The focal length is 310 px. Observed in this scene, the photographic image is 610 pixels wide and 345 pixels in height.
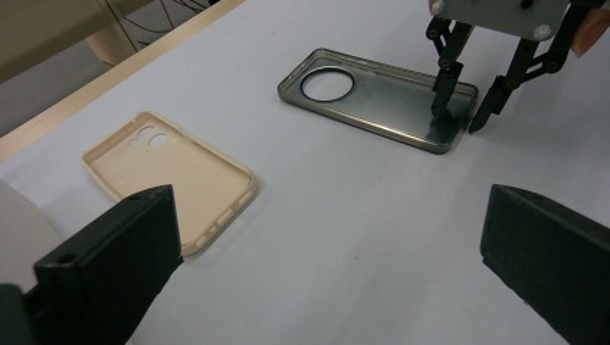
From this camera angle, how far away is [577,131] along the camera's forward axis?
0.765 feet

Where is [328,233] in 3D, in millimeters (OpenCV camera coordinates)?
(16, 41, 210)

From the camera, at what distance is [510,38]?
31.7 cm

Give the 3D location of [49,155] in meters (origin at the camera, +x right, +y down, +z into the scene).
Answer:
(-0.257, -0.017, 0.312)

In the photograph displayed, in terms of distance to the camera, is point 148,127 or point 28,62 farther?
point 28,62

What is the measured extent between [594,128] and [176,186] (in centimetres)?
32.7

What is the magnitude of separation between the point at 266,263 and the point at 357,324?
67 mm

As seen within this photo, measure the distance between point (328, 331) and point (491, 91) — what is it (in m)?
0.19

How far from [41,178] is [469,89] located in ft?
1.30

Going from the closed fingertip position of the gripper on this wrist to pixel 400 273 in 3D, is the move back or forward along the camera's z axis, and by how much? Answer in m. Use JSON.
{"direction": "forward", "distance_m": 0.073}

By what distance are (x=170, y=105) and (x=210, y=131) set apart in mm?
75

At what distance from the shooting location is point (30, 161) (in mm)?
310

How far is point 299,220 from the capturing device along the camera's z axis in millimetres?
220

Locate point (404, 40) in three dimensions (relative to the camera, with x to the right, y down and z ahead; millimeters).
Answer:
(111, -147, 345)

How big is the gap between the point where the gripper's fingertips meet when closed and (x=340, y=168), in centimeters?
13.3

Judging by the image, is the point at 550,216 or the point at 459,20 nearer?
the point at 550,216

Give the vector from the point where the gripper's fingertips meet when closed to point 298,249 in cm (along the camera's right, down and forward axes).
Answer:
(-1.4, 4.3, 9.3)

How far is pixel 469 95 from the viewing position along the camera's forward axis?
0.27 metres

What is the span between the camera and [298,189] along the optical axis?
0.24 m

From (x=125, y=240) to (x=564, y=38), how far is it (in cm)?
24.2

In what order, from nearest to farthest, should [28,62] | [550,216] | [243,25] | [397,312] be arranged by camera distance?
1. [550,216]
2. [397,312]
3. [243,25]
4. [28,62]

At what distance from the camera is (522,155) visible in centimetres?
22.6

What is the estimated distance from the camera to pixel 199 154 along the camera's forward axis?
10.91 inches

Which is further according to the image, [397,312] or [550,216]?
[397,312]

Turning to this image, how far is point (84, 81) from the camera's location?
1.85m

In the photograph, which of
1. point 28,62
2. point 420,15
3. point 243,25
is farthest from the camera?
point 28,62

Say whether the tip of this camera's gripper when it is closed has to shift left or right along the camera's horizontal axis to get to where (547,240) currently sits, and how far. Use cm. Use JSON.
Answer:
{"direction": "right", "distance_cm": 4.7}
